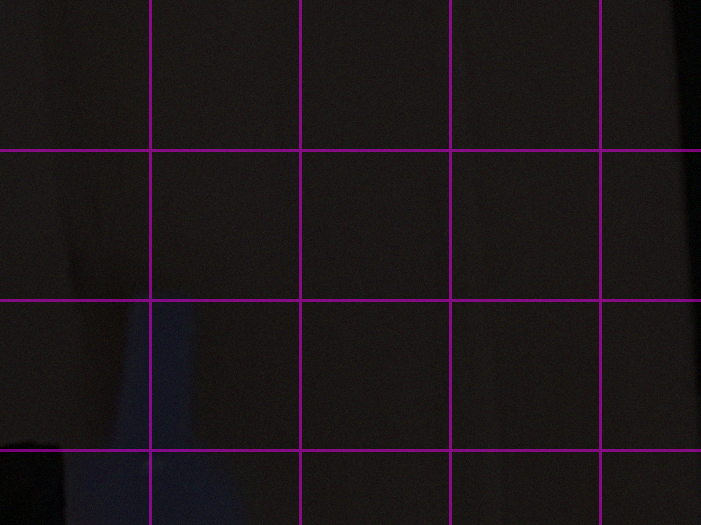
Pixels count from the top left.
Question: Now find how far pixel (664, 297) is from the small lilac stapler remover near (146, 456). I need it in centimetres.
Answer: 14.1 cm

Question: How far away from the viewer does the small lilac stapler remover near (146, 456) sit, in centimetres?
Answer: 20.7 cm

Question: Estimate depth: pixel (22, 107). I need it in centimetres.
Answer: 22.3 cm

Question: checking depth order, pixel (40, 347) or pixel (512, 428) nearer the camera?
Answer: pixel (40, 347)

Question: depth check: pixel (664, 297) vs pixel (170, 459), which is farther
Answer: pixel (664, 297)

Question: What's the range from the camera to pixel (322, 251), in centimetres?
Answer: 24.9 cm

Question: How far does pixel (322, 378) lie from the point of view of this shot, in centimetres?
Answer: 25.0 cm

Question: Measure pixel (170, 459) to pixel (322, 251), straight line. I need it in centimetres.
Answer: 6.1 cm

